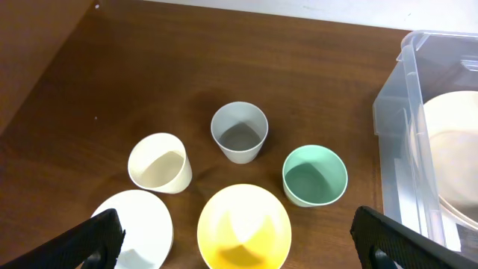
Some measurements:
In the photo, does the mint cup near (314, 171) sit to the right or to the left of the fingertips? Answer: right
In which vertical direction within the image would the gripper move toward the yellow bowl near (244, 234)? Answer: down
On screen, relative to the yellow bowl near (244, 234), is the mint cup near (314, 171) up or down? Answer: up
